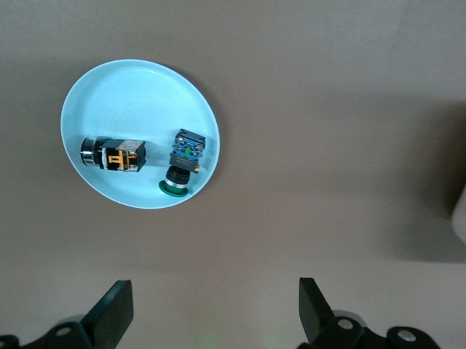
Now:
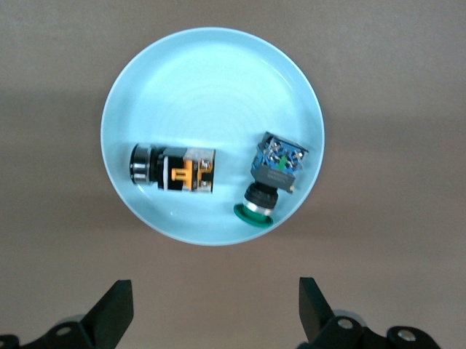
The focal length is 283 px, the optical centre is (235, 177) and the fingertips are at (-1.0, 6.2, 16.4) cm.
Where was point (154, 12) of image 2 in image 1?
[92, 47]
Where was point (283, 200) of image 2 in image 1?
[196, 176]
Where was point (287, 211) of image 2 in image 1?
[200, 184]
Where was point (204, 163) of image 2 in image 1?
[131, 152]
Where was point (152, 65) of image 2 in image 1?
[93, 83]
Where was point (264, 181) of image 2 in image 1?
[175, 164]
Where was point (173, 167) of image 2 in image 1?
[109, 154]
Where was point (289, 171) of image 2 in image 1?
[193, 158]
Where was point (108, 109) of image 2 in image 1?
[65, 114]
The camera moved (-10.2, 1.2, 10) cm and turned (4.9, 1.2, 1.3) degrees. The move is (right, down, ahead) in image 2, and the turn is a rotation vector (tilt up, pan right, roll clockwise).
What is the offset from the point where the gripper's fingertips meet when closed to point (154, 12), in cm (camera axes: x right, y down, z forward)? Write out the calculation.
Same point in image 1: (92, 47)
Lens distortion: small
Corrected for the turn = (92, 47) rotated by (-4.9, -1.2, -1.3) degrees = (87, 77)
Disparity in x = 87 − 154 = -67 px
Pixels from centre = 87 − 235 = -148 px
Depth = (focal length × move right − pixels from centre × move ahead) ÷ disparity = (283 × (-10.2) − (-148) × 10) ÷ (-67) = (-2886.6 − (-1480)) ÷ (-67) = -1406.6 ÷ (-67) = 21.0 cm
Right of the camera ≈ -6.0 cm
Down from the camera ≈ -12.4 cm
From the fingertips = (right, down, depth) − fingertips = (-6.0, -12.4, 21.0) − (-1.0, 6.2, 16.4) = (-5.0, -18.6, 4.6) cm
Between the fingers? no
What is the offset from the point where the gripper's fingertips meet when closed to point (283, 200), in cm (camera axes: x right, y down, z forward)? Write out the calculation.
Same point in image 1: (196, 176)
Lens distortion: small
Corrected for the turn = (196, 176) rotated by (-4.9, -1.2, -1.3) degrees = (190, 201)
Disparity in x = 190 − 283 = -93 px
Pixels from centre = 190 − 235 = -45 px
Depth = (focal length × move right − pixels from centre × move ahead) ÷ disparity = (283 × (-10.2) − (-45) × 10) ÷ (-93) = (-2886.6 − (-450)) ÷ (-93) = -2436.6 ÷ (-93) = 26.2 cm
Right of the camera = (x − centre x) × depth ÷ focal length = (283 − 235) × 26.2 ÷ 283 = 4.4 cm
Down from the camera = (y − centre y) × depth ÷ focal length = (200 − 177) × 26.2 ÷ 283 = 2.1 cm
From the fingertips = (right, down, depth) − fingertips = (4.4, 2.1, 26.2) − (-1.0, 6.2, 16.4) = (5.4, -4.1, 9.8) cm
Between the fingers? no
